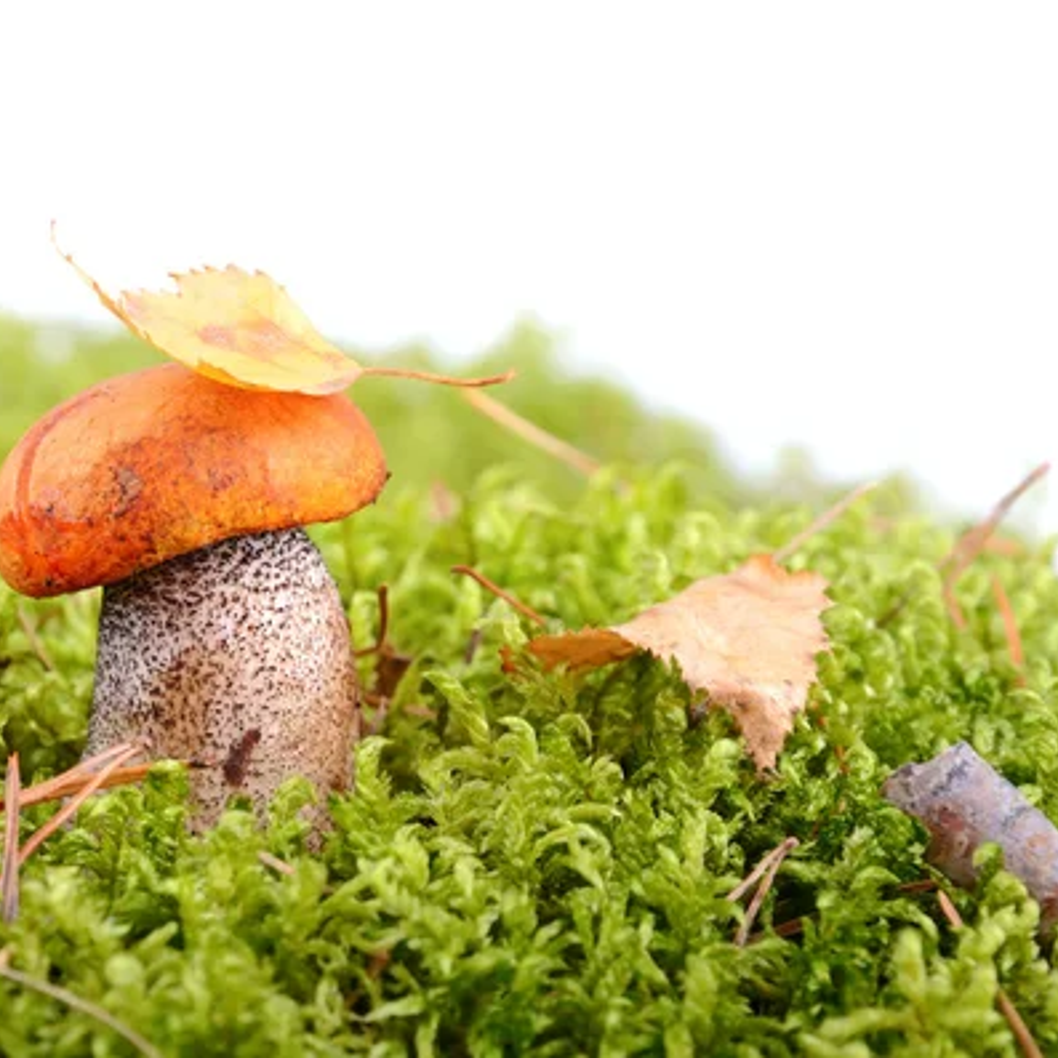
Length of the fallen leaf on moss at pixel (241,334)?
My estimate is 57 mm.
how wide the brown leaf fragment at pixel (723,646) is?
I'd say 26 mm.
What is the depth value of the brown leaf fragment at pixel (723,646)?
Maybe 300 mm.
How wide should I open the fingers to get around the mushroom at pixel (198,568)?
Best guess: 48 mm.
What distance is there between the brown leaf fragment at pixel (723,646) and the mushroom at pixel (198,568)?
About 72 mm.
